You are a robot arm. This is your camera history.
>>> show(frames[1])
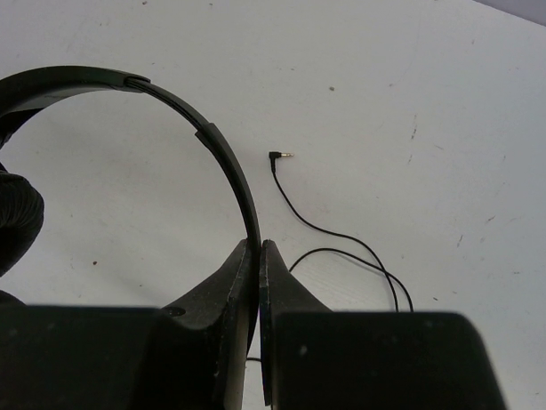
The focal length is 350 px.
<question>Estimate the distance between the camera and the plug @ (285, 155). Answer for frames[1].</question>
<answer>about 40.0 cm</answer>
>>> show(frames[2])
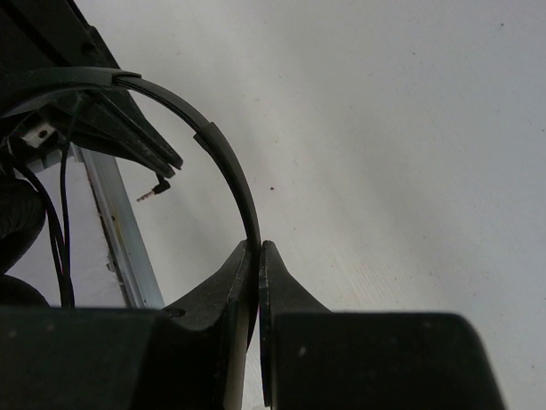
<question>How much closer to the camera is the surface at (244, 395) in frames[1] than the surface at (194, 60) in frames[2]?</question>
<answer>40.4 cm</answer>
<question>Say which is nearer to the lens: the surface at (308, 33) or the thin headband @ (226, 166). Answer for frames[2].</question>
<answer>the thin headband @ (226, 166)</answer>
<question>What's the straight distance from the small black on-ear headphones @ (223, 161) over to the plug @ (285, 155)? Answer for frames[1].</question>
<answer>about 28.1 cm</answer>
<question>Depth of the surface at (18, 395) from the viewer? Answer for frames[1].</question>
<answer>about 2.9 cm</answer>
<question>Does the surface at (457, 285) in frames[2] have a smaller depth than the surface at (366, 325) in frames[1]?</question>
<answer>nope</answer>
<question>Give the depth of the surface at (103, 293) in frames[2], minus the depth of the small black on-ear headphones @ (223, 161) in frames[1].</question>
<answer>28.5 cm</answer>
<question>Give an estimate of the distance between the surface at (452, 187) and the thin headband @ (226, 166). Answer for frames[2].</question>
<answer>about 35.4 cm</answer>
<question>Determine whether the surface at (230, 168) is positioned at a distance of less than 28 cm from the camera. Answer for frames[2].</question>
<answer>yep</answer>
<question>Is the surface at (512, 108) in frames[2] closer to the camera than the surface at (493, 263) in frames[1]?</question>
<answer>nope</answer>
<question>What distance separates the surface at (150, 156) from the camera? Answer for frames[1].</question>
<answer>about 40.4 cm</answer>
